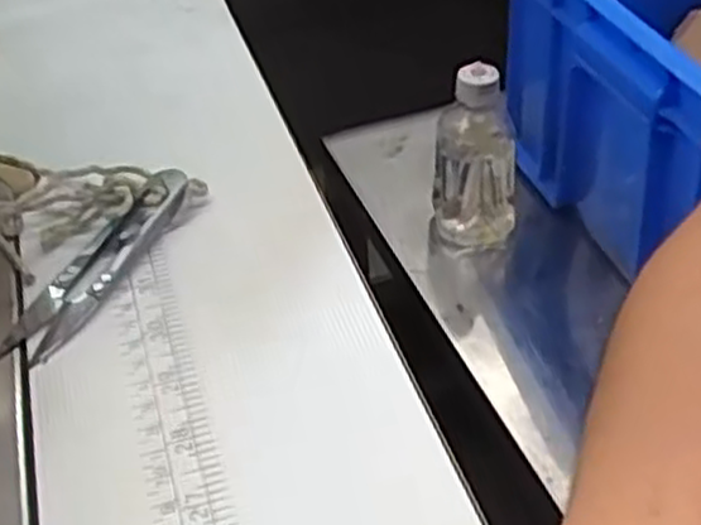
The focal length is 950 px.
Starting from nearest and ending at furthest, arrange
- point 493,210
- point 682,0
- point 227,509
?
point 227,509, point 493,210, point 682,0

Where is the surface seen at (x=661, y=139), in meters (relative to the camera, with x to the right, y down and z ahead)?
(0.199, -0.079, 0.604)

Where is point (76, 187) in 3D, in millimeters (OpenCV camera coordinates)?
(-112, -31, 389)

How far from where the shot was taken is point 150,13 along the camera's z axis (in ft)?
1.723

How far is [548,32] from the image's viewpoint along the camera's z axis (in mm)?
756

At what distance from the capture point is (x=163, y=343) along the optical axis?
32.8 cm

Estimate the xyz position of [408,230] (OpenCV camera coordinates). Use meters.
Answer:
(0.048, -0.027, 0.781)

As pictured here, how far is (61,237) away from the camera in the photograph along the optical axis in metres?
0.372

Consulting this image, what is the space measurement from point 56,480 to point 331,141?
0.613 meters

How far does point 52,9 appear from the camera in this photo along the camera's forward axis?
544 millimetres

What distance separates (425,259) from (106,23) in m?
0.329

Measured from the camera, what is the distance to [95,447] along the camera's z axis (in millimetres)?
296

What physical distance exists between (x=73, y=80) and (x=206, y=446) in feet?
0.875

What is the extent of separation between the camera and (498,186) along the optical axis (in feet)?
2.472

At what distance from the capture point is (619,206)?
0.762m

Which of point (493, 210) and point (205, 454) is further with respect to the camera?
point (493, 210)

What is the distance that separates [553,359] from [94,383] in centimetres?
41.6

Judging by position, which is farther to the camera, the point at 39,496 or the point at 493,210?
the point at 493,210

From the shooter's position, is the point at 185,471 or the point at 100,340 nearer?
the point at 185,471

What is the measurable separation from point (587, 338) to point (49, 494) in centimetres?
47.1

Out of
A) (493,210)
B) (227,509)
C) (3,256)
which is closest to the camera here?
(227,509)

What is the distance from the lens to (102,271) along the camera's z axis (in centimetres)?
35.3

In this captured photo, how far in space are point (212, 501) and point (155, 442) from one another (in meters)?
0.030
